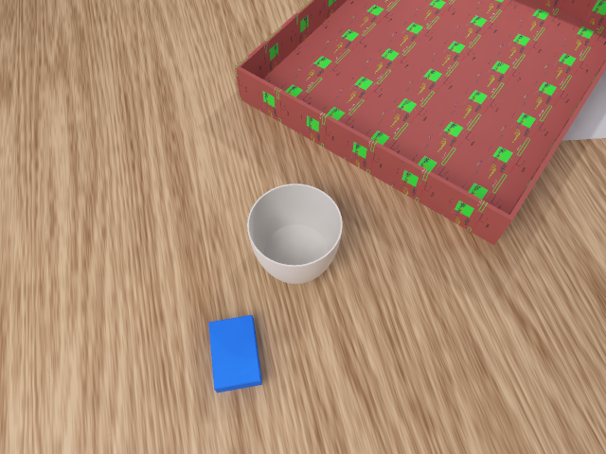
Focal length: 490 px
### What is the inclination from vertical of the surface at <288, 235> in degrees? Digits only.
90

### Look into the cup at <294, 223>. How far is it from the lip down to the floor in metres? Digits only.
0.065

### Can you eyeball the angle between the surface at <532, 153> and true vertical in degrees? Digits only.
90

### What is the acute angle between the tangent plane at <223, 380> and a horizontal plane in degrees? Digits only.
0

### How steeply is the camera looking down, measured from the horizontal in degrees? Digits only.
61

